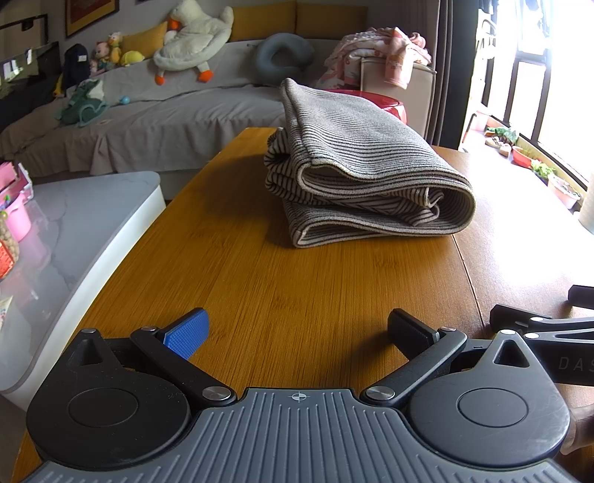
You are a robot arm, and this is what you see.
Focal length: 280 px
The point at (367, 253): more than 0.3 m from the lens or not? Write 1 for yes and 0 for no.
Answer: 0
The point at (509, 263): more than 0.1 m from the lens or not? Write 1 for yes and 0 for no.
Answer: 1
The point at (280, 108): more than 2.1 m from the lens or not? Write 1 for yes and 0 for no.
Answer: 0
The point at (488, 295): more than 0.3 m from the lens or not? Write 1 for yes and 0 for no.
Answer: 0
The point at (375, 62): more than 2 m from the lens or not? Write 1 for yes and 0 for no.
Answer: 0
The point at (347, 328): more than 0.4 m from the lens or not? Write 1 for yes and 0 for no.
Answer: 0
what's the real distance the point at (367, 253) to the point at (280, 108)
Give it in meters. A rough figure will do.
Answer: The real-world distance between the point at (367, 253) and the point at (280, 108) is approximately 0.84 m.
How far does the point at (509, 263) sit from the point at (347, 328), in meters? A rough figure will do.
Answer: From the point at (347, 328) to the point at (509, 263) it is 0.17 m.
